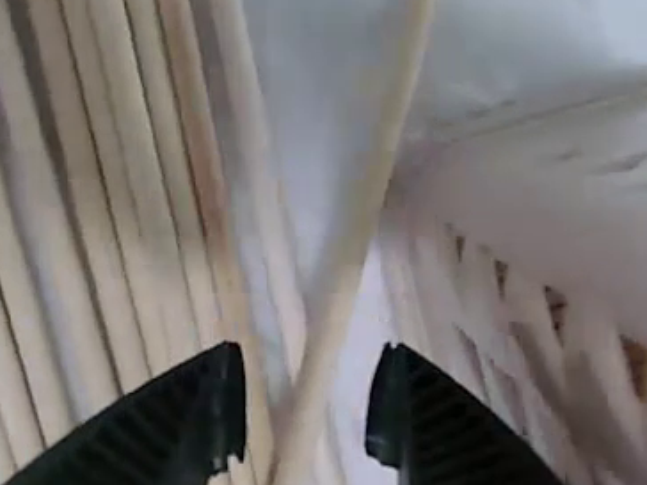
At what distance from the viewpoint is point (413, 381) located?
12.2 centimetres

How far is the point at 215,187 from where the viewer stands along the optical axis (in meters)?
0.150

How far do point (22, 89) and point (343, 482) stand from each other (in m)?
0.102

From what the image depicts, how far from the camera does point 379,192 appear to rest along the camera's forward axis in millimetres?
157

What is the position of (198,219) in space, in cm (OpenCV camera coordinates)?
(-2.4, -0.4, 15.1)

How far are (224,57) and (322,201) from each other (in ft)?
0.108

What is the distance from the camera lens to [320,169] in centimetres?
15.3

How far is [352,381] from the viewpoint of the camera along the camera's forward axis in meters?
0.165

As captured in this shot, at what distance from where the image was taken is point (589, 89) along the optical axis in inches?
6.35

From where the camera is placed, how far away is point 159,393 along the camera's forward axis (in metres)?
0.115

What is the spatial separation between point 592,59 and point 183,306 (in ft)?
0.305

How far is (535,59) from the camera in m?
0.157

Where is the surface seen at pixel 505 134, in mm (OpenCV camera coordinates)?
(34, -20, 152)

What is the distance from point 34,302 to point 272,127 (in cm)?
5.6

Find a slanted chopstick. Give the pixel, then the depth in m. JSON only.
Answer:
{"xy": [370, 157], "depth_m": 0.155}

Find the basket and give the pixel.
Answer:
(623, 228)
